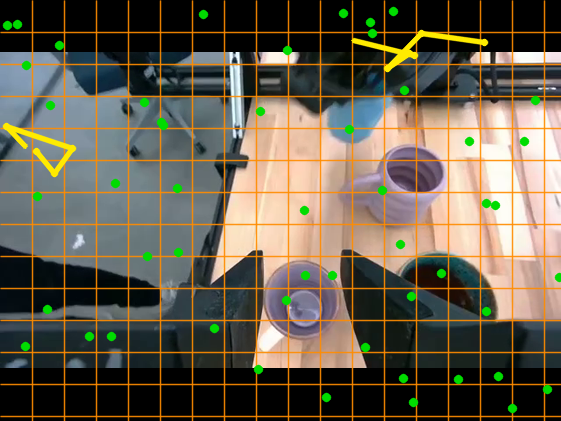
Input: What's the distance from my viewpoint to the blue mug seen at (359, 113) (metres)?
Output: around 0.372 m
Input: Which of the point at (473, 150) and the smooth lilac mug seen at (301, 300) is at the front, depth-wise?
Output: the smooth lilac mug seen at (301, 300)
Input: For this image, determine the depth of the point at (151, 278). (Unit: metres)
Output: around 1.312 m
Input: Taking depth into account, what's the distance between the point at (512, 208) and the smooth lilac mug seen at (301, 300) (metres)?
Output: around 0.358 m
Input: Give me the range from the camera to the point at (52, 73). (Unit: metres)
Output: around 2.064 m
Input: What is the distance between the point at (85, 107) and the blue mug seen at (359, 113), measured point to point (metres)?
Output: around 2.106 m
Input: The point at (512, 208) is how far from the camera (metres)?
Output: around 0.437 m
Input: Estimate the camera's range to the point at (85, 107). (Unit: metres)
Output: around 1.863 m
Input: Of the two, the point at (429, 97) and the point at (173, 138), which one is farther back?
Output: the point at (173, 138)
